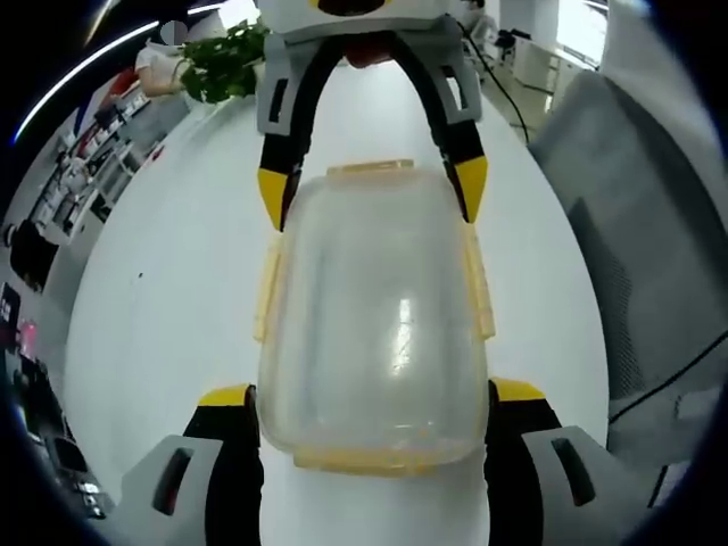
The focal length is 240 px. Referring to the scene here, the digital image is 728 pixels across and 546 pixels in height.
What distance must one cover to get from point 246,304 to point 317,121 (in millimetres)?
327

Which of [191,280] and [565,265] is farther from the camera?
[191,280]

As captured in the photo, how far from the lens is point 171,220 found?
299mm

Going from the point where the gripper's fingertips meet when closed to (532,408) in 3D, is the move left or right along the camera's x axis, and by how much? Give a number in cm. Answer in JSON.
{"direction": "right", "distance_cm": 6.4}

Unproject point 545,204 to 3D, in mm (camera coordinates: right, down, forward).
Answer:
(198, -80, 212)

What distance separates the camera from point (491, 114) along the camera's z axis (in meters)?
0.310

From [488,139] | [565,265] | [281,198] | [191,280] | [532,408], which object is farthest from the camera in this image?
[488,139]

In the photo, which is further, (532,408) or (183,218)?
(183,218)

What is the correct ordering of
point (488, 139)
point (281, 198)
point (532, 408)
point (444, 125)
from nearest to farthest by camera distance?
point (532, 408) < point (444, 125) < point (281, 198) < point (488, 139)

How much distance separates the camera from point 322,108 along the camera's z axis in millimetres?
376

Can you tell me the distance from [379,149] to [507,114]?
2.495 meters

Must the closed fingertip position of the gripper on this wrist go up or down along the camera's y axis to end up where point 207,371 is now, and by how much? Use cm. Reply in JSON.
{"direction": "down", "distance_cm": 4.1}

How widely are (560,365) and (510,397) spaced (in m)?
0.118

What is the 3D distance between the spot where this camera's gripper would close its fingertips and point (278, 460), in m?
0.118

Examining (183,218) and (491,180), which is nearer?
(491,180)

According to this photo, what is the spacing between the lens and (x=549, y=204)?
0.692ft

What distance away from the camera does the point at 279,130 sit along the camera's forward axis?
11.3 cm

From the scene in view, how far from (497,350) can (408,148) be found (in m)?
0.252

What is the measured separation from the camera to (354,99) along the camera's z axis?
378 millimetres

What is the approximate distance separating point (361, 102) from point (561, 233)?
390 mm

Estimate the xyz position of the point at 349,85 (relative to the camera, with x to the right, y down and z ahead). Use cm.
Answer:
(-4.7, -43.2, 42.7)

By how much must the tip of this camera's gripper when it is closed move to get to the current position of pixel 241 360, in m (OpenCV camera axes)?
(-0.109, 0.024, 0.056)

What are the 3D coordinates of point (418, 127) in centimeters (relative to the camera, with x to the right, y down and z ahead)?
(6.9, -21.2, 29.8)

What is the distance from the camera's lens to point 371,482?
0.412 ft

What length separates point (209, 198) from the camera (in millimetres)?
297

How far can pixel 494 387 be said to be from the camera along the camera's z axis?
0.087 meters

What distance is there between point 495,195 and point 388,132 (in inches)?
6.90
